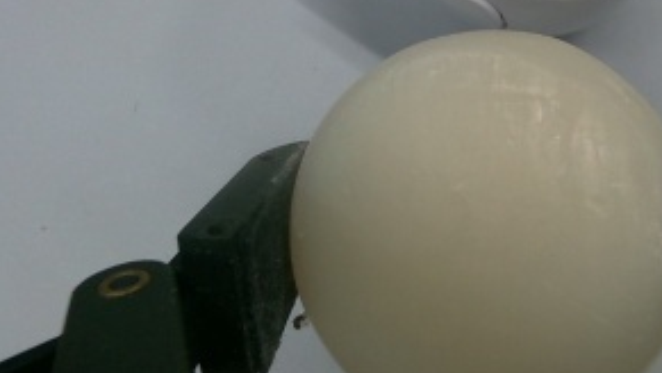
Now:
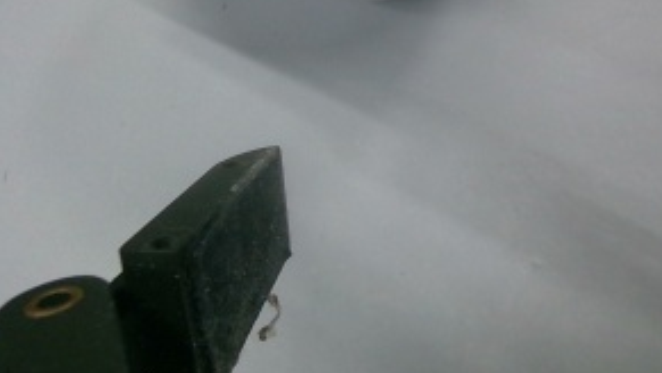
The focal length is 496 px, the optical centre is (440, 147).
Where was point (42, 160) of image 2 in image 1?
[174, 95]
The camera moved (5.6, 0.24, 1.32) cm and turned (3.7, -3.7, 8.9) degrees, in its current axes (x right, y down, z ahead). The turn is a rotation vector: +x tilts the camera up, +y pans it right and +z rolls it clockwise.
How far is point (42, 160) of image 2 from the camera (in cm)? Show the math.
Match in image 1: (174, 95)
Lens distortion: small
Corrected for the turn = (174, 95) rotated by (-3.7, 3.7, -8.9) degrees = (212, 166)
Disparity in x = 212 - 42 = 170 px
Pixels from centre = 212 - 440 = -228 px
Depth = (focal length · move right - pixels from centre · move ahead) / disparity = (496 · 5.6 - (-228) · 1.32) / 170 = (2777.6 - (-300.96)) / 170 = 3078.56 / 170 = 18.1 cm
